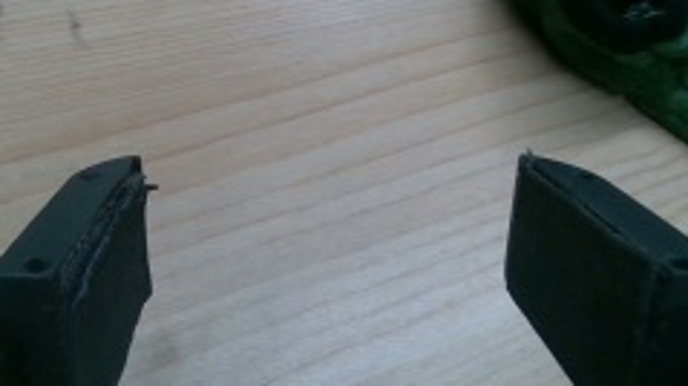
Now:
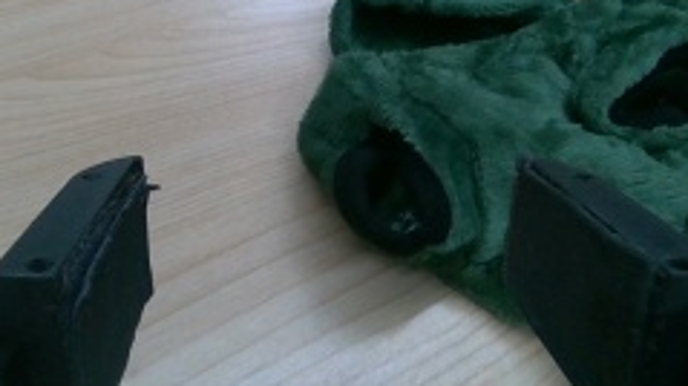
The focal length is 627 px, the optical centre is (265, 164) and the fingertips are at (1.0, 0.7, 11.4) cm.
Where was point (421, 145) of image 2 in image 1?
out of view
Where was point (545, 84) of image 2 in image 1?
out of view
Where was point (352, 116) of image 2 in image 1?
out of view
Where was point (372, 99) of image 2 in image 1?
out of view
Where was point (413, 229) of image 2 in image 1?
[650, 15]
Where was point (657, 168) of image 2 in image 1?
out of view
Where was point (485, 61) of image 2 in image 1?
out of view
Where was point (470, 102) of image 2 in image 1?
out of view
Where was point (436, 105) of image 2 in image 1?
out of view
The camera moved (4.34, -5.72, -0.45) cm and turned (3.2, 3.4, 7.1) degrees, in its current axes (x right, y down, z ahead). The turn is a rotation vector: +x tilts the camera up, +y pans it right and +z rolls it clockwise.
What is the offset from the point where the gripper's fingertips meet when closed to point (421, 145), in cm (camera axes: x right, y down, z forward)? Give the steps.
Match in image 1: out of view, so can't triangulate
Estimated depth ≈ 17.8 cm
Right of the camera = (x - centre x) * depth / focal length = (421 - 265) * 17.8 / 627 = 4.4 cm
Down from the camera = (y - centre y) * depth / focal length = (145 - 164) * 17.8 / 627 = -0.5 cm
From the fingertips = (right, down, depth) - fingertips = (4.4, -0.5, 17.8) - (1.0, 0.7, 11.4) = (3.4, -1.2, 6.4) cm
Between the fingers? no
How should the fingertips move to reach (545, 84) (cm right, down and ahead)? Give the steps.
Match in image 1: out of view, so can't triangulate
Estimated depth ≈ 22.8 cm
Right of the camera = (x - centre x) * depth / focal length = (545 - 265) * 22.8 / 627 = 10.2 cm
Down from the camera = (y - centre y) * depth / focal length = (84 - 164) * 22.8 / 627 = -2.9 cm
From the fingertips = (right, down, depth) - fingertips = (10.2, -2.9, 22.8) - (1.0, 0.7, 11.4) = (9.2, -3.6, 11.4) cm
Between the fingers? no
